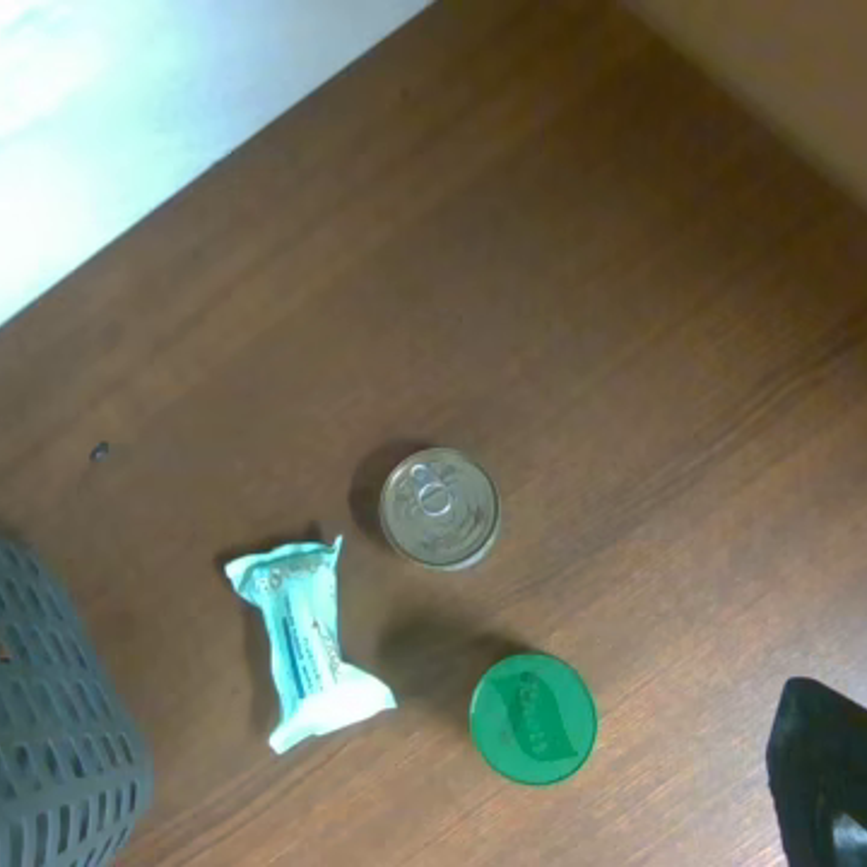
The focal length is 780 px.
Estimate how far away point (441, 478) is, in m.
0.496
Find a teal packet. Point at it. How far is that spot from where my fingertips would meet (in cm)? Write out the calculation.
Where the fingertips would meet: at (376, 718), depth ~ 9.5 cm
Teal packet: at (333, 694), depth ~ 45.6 cm
Ahead = object depth - fingertip depth = 45.6 - 9.5 = 36.1 cm
Right of the fingertips ~ -2.6 cm
Down from the fingertips ~ 11.9 cm
Total distance = sqrt(ahead**2 + right**2 + down**2) = sqrt(36.1**2 + (-2.6)**2 + 11.9**2) = 38.1 cm
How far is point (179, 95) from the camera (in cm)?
55.8
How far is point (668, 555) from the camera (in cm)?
49.2
